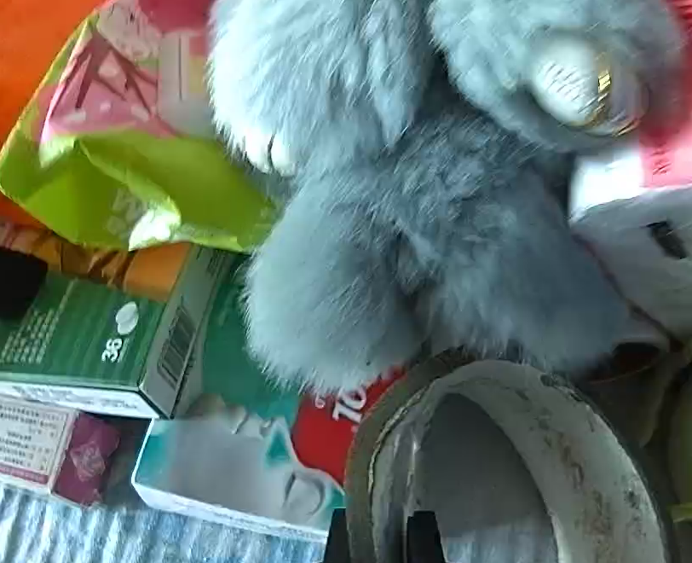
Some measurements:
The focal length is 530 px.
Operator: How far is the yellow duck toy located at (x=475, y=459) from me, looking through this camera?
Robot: This photo doesn't show any yellow duck toy.
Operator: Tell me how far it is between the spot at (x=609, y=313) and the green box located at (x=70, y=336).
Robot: 142 mm.
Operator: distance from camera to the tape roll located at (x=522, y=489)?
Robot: 144 mm.
